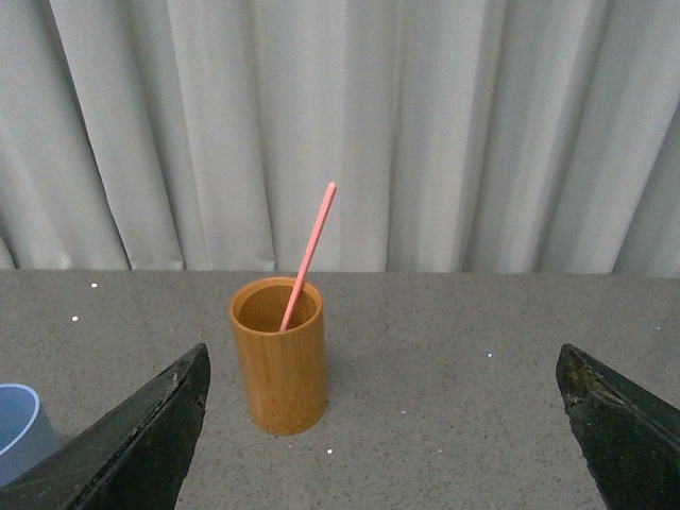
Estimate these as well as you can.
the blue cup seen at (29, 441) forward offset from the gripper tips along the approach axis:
116 mm
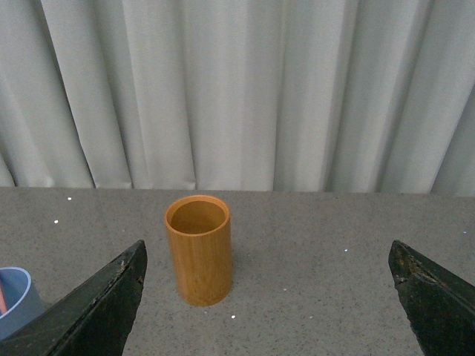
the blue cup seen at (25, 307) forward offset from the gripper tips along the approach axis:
119 mm
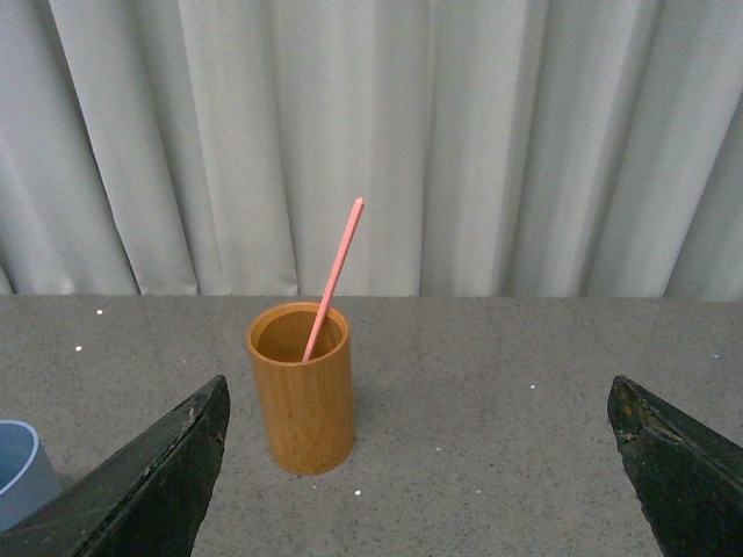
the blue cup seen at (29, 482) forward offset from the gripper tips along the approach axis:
117 mm
